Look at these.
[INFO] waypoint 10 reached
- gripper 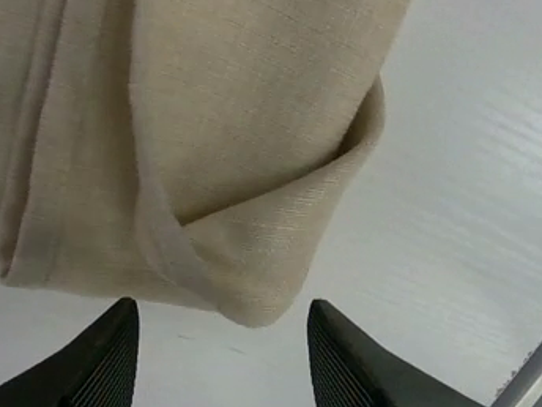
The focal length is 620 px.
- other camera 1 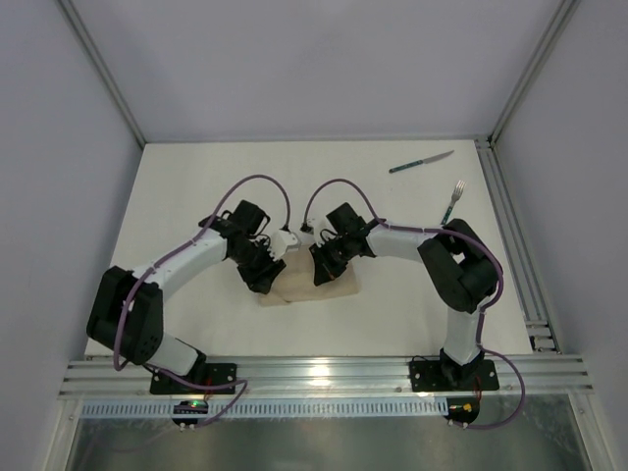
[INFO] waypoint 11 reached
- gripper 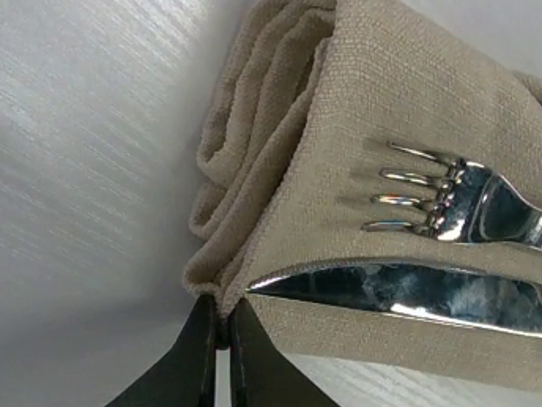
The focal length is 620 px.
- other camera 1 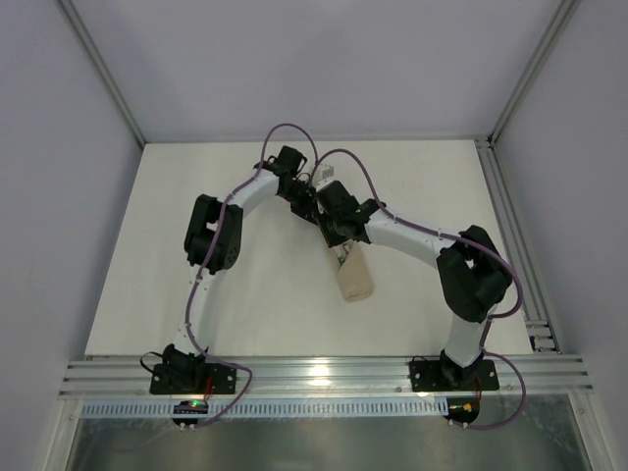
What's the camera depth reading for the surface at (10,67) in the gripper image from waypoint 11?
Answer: 117 mm
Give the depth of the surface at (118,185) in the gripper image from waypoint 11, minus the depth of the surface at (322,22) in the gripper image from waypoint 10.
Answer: -36 mm
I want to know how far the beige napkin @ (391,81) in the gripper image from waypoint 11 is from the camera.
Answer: 130 mm
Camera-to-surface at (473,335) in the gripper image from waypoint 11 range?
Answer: 180 mm
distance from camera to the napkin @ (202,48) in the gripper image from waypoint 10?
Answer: 167 mm
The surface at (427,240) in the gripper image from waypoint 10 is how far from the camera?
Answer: 221 mm
